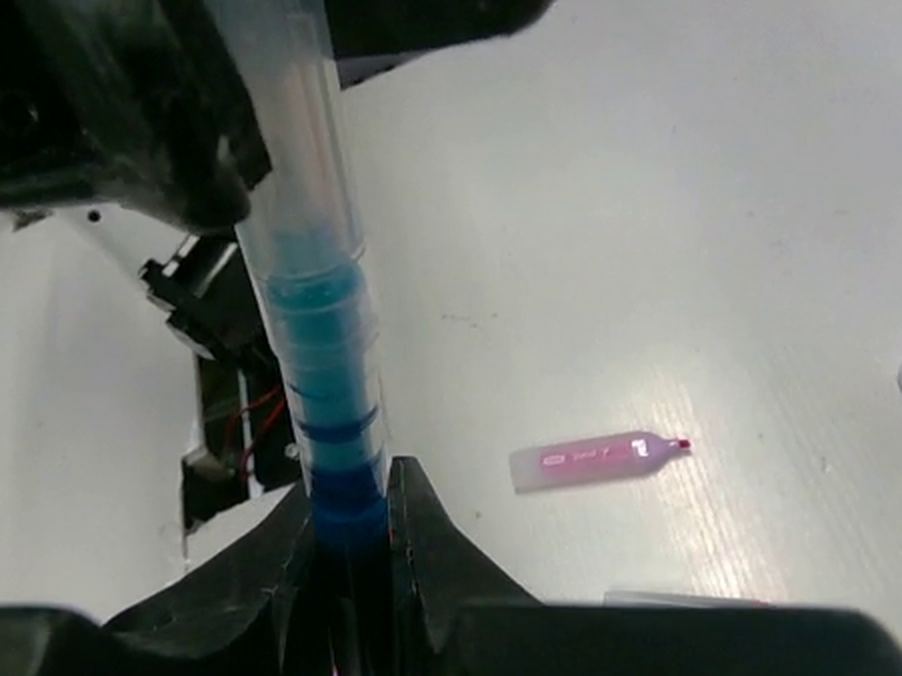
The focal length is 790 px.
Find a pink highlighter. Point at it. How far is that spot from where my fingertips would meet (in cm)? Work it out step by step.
Where the fingertips would meet: at (366, 471), depth ~ 14.9 cm
Pink highlighter: at (627, 455), depth ~ 46.0 cm
Forward = object depth - fingertip depth = 46.0 - 14.9 = 31.1 cm
Right of the fingertips ~ 14.0 cm
Down from the fingertips ~ 3.0 cm
Straight-line distance = sqrt(forward**2 + right**2 + down**2) = sqrt(31.1**2 + 14.0**2 + 3.0**2) = 34.2 cm
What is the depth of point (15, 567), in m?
0.59
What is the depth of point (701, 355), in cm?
47.1
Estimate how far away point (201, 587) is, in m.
0.08
